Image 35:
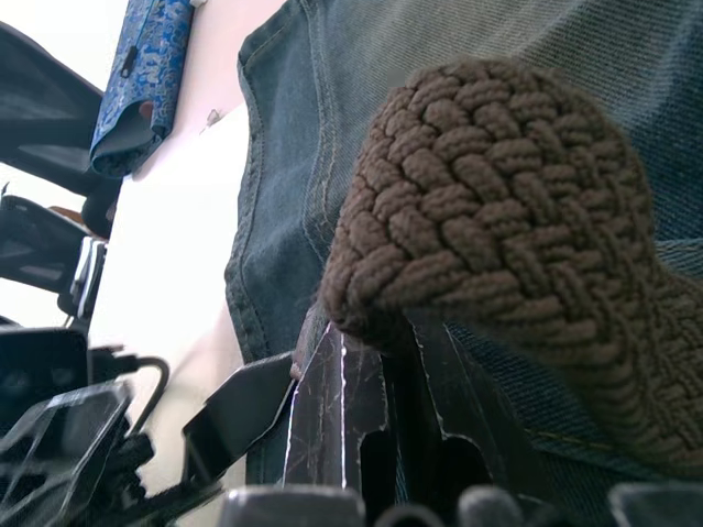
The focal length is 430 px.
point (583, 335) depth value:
62 mm.
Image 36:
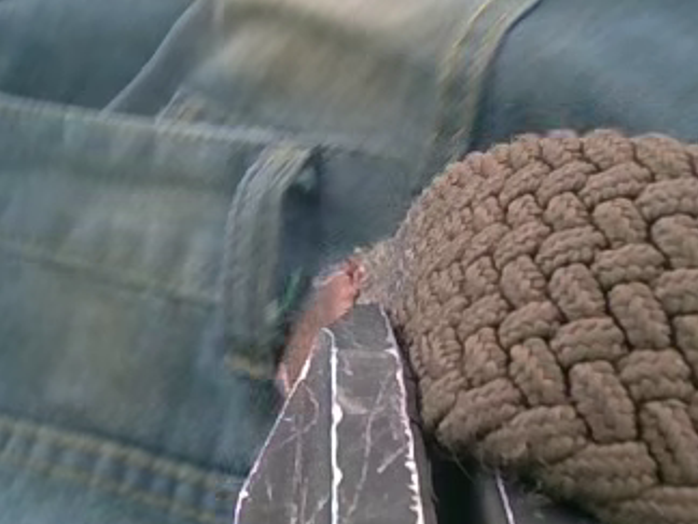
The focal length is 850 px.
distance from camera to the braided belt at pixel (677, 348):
65 mm.
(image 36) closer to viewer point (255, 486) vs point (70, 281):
Point (255, 486).
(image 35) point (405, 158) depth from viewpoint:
65 mm.
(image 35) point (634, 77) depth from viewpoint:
92 mm.
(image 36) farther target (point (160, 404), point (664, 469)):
Point (160, 404).
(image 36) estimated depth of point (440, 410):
71 mm.
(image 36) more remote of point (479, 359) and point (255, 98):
Point (255, 98).
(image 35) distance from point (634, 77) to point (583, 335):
65 mm.
